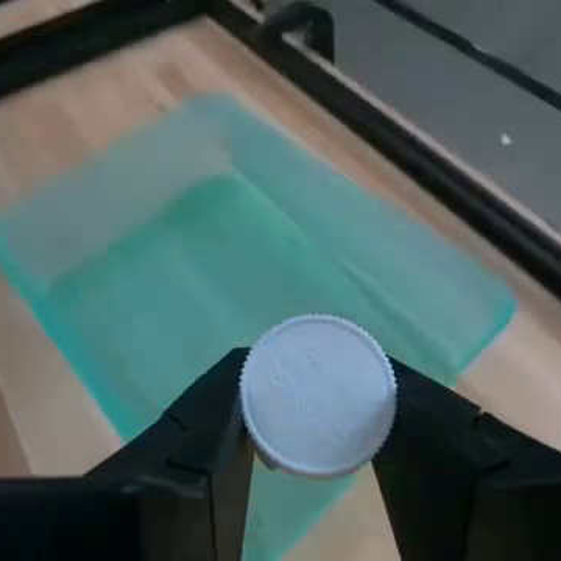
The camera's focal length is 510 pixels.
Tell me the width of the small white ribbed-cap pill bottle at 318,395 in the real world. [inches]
about 1.1 inches
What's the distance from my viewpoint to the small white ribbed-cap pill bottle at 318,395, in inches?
about 3.4 inches
